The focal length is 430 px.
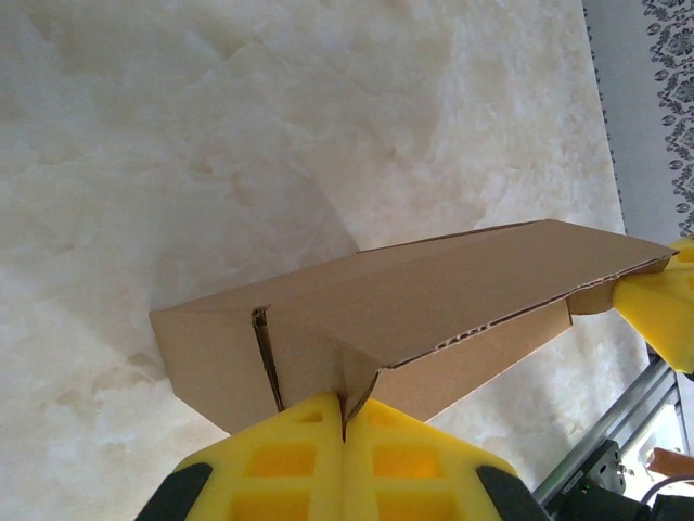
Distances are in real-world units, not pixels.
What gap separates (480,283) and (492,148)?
338 millimetres

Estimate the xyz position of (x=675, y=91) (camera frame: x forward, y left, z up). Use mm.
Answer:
(544, -432, 222)

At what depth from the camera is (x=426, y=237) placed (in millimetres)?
358

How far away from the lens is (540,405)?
1.443ft

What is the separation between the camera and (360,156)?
32.4cm

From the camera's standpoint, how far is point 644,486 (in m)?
0.56

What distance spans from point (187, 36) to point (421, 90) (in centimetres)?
19.5

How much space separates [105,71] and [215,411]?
0.624 feet

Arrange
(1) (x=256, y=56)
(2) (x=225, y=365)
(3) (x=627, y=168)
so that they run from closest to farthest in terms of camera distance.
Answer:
(2) (x=225, y=365), (1) (x=256, y=56), (3) (x=627, y=168)

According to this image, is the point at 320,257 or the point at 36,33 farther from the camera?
the point at 320,257

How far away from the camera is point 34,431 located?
20.5 centimetres

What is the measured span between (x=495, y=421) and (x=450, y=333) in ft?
1.17

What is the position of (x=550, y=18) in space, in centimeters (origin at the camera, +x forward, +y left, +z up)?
(48.7, -24.3, 28.3)

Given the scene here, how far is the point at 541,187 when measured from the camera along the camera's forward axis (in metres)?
0.46

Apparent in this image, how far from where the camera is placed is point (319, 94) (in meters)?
0.31

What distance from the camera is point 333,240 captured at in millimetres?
307

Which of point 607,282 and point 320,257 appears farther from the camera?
point 320,257
